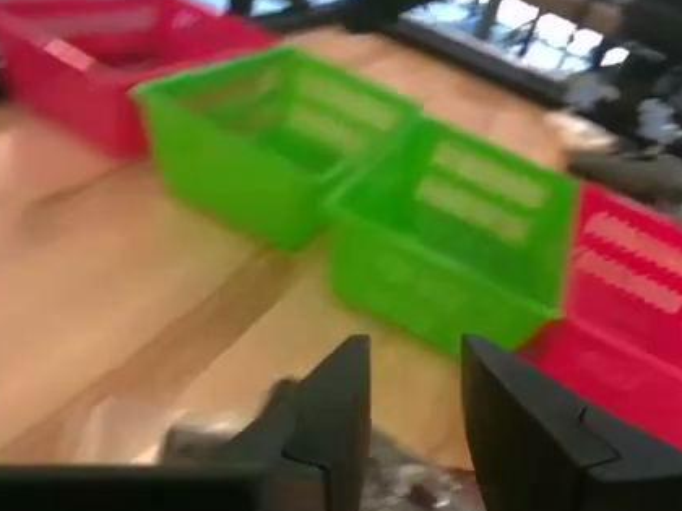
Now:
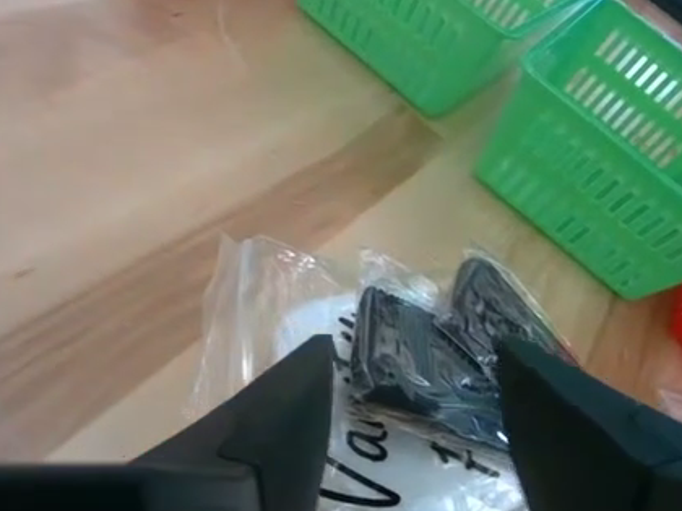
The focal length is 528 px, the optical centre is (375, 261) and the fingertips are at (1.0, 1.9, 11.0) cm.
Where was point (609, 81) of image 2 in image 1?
[452, 182]
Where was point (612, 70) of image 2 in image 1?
[451, 172]
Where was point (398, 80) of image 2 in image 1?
[253, 228]
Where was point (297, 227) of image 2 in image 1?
[164, 376]
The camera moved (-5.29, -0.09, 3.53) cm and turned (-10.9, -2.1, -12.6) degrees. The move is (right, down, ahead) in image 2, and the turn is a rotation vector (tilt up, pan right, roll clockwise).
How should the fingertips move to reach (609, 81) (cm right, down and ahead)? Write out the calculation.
Same point in image 1: (452, 182)
Lens distortion: small
Without the rotation = (452, 182) rotated by (10.9, 2.1, 12.6) degrees = (503, 97)
Parallax in x = 503 - 609 = -106 px
Pixels from centre = 503 - 375 = 128 px
Depth = (focal length × move right - pixels from centre × move ahead) / parallax = (528 × (-5.29) - 128 × 3.53) / (-106) = (-2793.12 - 451.84) / (-106) = -3244.96 / (-106) = 30.6 cm
Right of the camera ≈ 13.7 cm
Down from the camera ≈ -10.5 cm
From the fingertips = (right, down, depth) - fingertips = (13.7, -10.5, 30.6) - (1.0, 1.9, 11.0) = (12.7, -12.4, 19.6) cm
Between the fingers? no
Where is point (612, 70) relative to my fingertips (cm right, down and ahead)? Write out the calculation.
Same point in image 1: (451, 172)
Lens distortion: small
Without the rotation = (451, 172) rotated by (10.9, 2.1, 12.6) degrees = (505, 86)
Parallax in x = 505 - 612 = -107 px
Pixels from centre = 505 - 375 = 130 px
Depth = (focal length × move right - pixels from centre × move ahead) / parallax = (528 × (-5.29) - 130 × 3.53) / (-107) = (-2793.12 - 458.9) / (-107) = -3252.02 / (-107) = 30.4 cm
Right of the camera ≈ 13.8 cm
Down from the camera ≈ -11.1 cm
From the fingertips = (right, down, depth) - fingertips = (13.8, -11.1, 30.4) - (1.0, 1.9, 11.0) = (12.8, -13.0, 19.4) cm
Between the fingers? no
